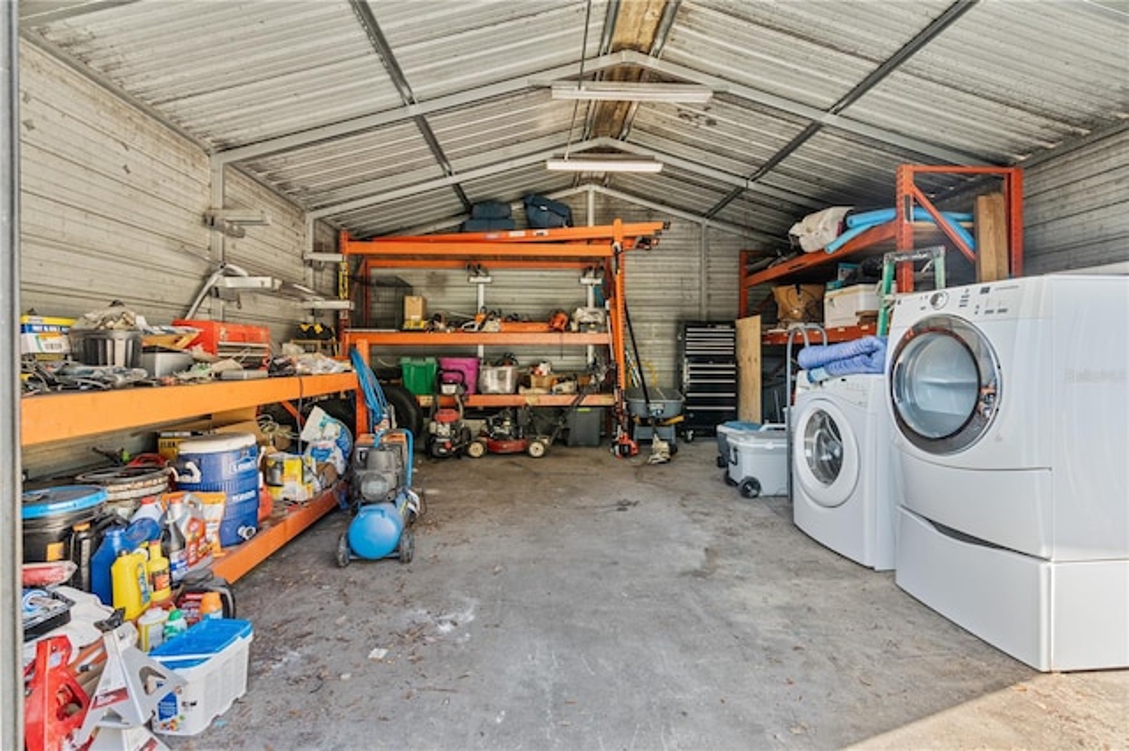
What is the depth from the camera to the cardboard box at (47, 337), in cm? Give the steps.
Opposite edges: (20, 321), (75, 321)
Physical span across the view ≈ 24.1 cm
Apparent span = 75 - 20 = 55 px
Focal length ≈ 520 px
Distance = focal length · physical span / apparent span = 520 · 24.1 / 55 = 227.9 cm
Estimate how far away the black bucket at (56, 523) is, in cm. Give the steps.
Opposite edges: (22, 500), (107, 500)
Physical span across the view ≈ 29.2 cm
Apparent span = 107 - 22 = 85 px
Distance = focal length · physical span / apparent span = 520 · 29.2 / 85 = 178.6 cm
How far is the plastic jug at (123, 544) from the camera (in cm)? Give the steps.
Opposite edges: (146, 517), (93, 594)
Physical span across the view ≈ 33.1 cm
Apparent span = √((146 - 93)² + (594 - 517)²) = 93 px
Distance = focal length · physical span / apparent span = 520 · 33.1 / 93 = 185.1 cm
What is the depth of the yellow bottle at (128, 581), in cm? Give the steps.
Opposite edges: (129, 552), (131, 621)
Physical span across the view ≈ 23.7 cm
Apparent span = √((131 - 129)² + (621 - 552)²) = 69 px
Distance = focal length · physical span / apparent span = 520 · 23.7 / 69 = 178.6 cm
